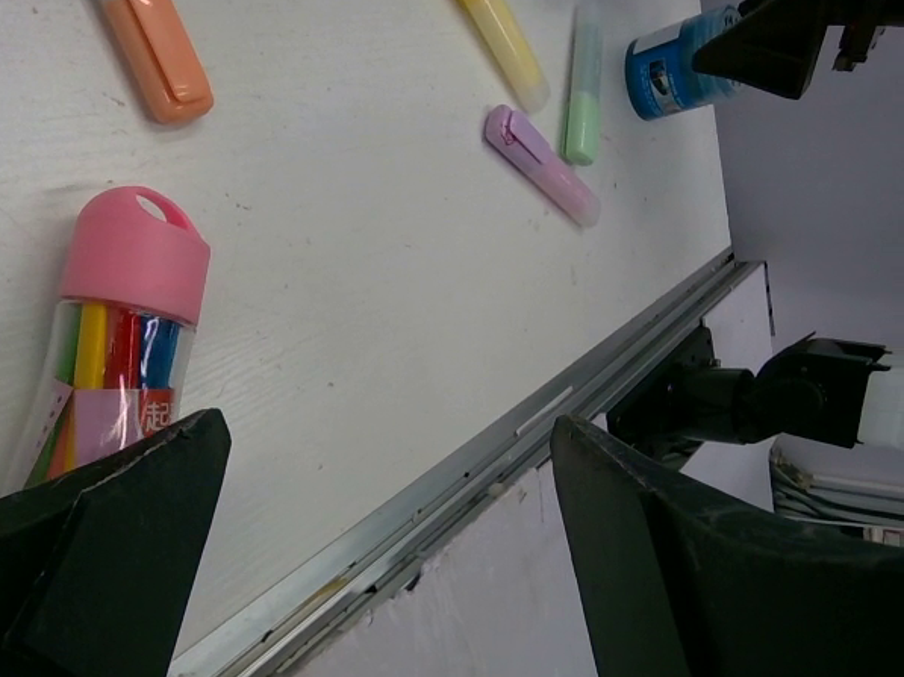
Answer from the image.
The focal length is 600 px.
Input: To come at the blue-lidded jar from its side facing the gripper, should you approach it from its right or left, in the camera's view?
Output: Left.
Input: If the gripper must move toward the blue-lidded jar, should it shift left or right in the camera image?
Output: Right.
